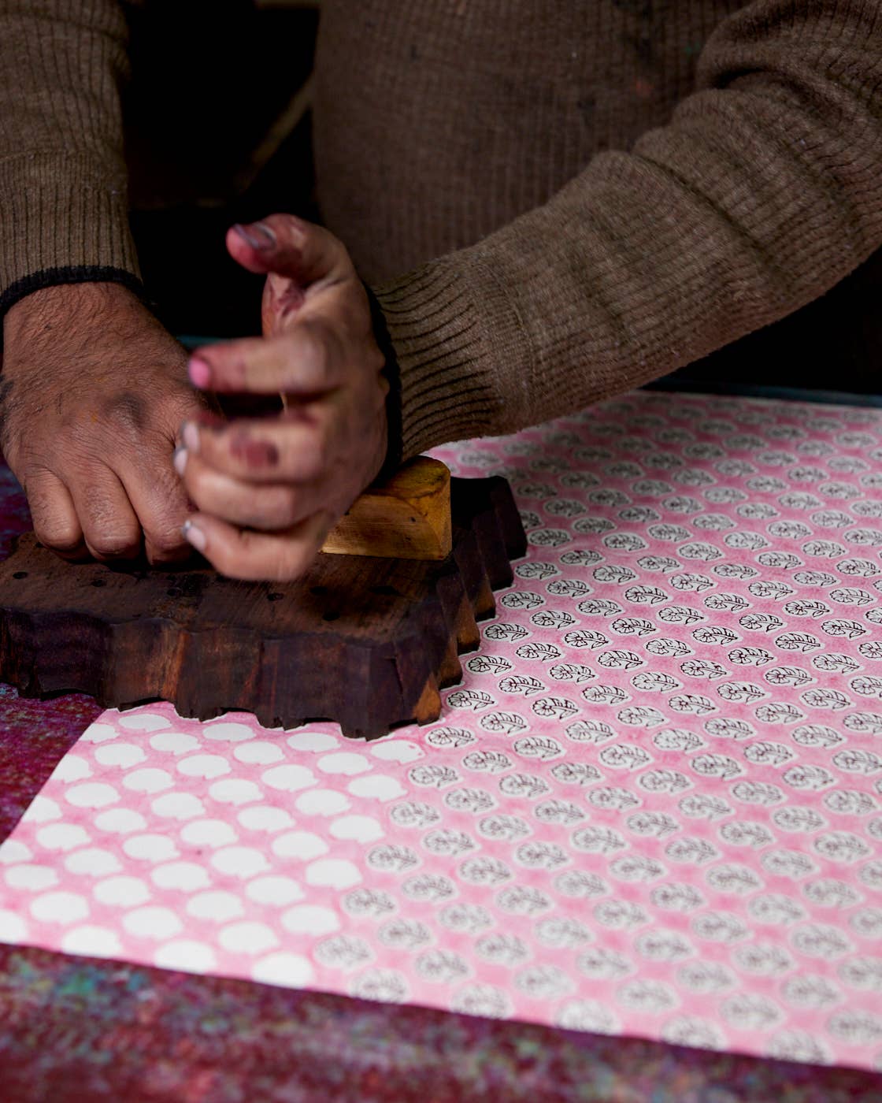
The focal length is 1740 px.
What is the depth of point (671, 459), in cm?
105.8
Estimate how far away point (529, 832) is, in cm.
73.3
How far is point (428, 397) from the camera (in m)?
0.85
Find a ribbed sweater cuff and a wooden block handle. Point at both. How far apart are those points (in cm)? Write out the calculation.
Ribbed sweater cuff: at (451, 352), depth ≈ 86.3 cm
Wooden block handle: at (399, 516), depth ≈ 83.6 cm
Difference across the image ≈ 8.6 cm
Depth difference = 86.3 − 83.6 = 2.7 cm
Total distance = √(difference across the image² + depth difference²) = √(8.6² + 2.7²) = 9.0 cm
